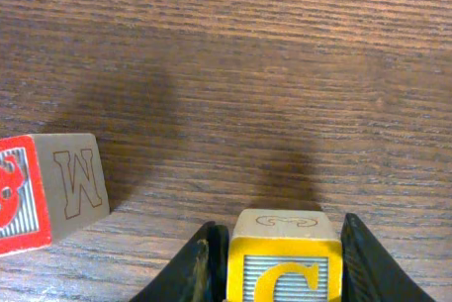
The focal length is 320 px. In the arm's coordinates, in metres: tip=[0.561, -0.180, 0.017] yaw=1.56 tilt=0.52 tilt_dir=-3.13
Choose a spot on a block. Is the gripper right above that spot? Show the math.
Block: pixel (31, 193)
Going straight down, the gripper lands at: (268, 238)
Offset right in the picture ≈ -0.065 m
Offset up in the picture ≈ 0.014 m
Picture right, in the arm's axes = (cos(yaw), sin(yaw)) = (cos(1.56), sin(1.56)) = (0.011, 1.000)
Picture up, in the arm's axes = (-sin(yaw), cos(yaw)) = (-1.000, 0.011)
Move = offset right × picture right + offset up × picture up = -0.065 × (0.011, 1.000) + 0.014 × (-1.000, 0.011) = (-0.015, -0.065) m
Goal = tip + move = (0.561, -0.180) + (-0.015, -0.065) = (0.546, -0.245) m
Length of the move = √((-0.015)² + (-0.065)²) = 0.067 m
Lined up (within 0.02 m)? 0.067 ≥ 0.02, so no
